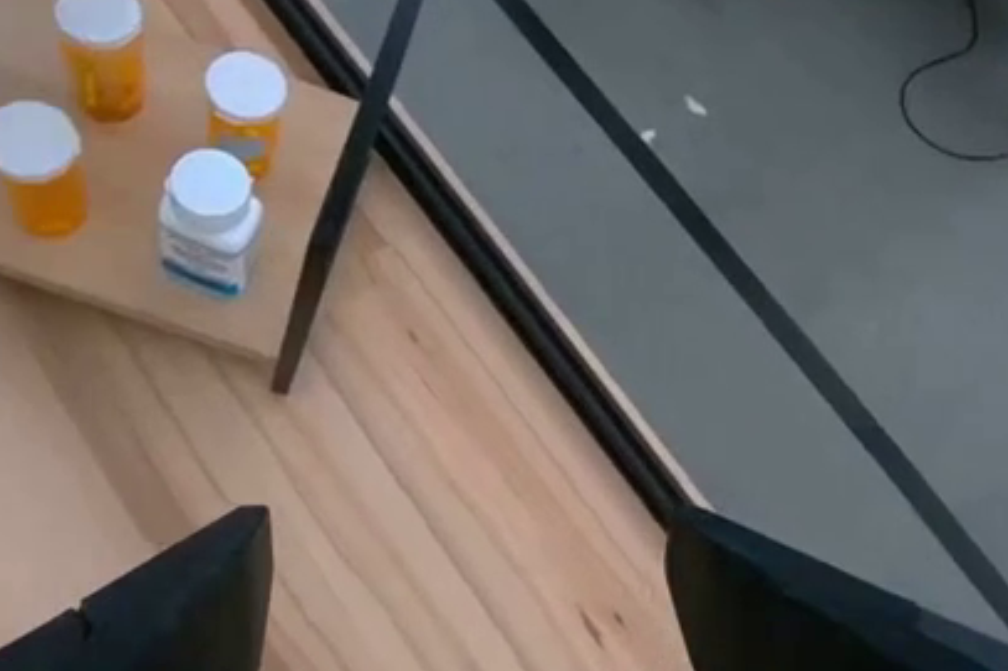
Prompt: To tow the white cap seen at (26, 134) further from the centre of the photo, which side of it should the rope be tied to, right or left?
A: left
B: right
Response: A

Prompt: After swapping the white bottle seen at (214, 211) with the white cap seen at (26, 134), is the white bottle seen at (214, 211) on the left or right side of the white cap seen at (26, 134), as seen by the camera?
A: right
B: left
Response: B

